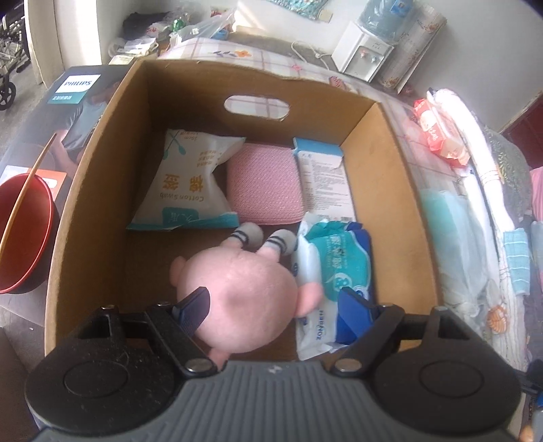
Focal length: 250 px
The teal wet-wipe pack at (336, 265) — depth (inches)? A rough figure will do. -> approx. 9 in
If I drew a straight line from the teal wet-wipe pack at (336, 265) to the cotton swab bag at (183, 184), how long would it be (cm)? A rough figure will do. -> approx. 17 cm
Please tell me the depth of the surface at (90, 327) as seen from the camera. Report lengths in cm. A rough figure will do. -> approx. 7 cm
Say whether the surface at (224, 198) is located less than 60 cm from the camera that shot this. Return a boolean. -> true
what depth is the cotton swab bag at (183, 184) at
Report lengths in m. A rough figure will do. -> approx. 0.24 m
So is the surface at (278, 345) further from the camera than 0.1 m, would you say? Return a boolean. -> true
